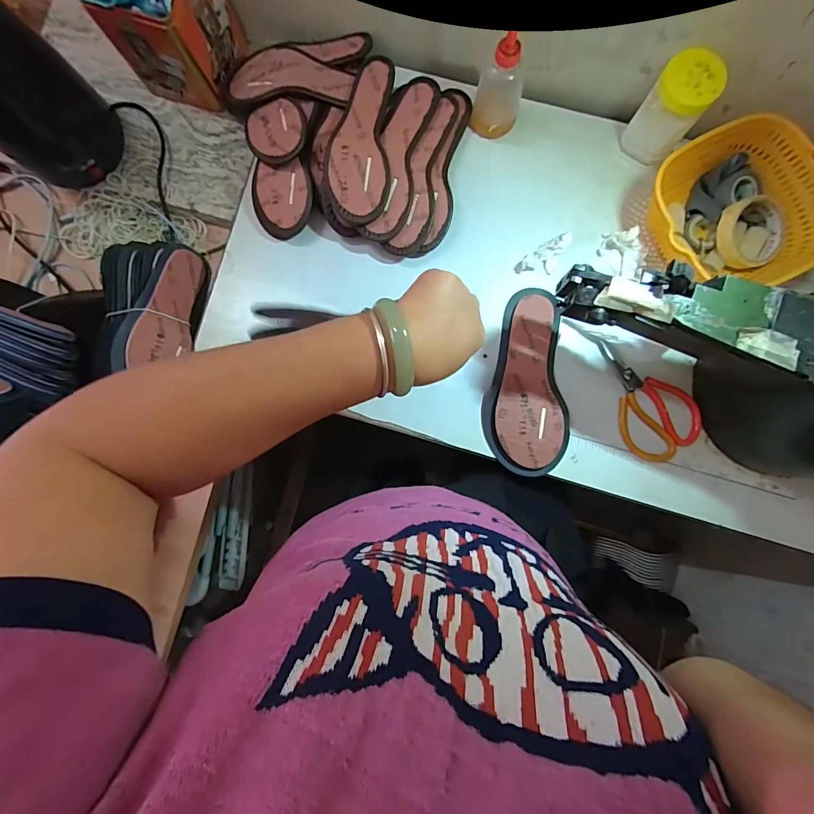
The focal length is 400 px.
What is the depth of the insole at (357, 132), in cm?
55.3
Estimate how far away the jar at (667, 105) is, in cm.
53.0
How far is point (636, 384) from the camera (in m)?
0.550
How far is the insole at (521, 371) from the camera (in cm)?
56.3
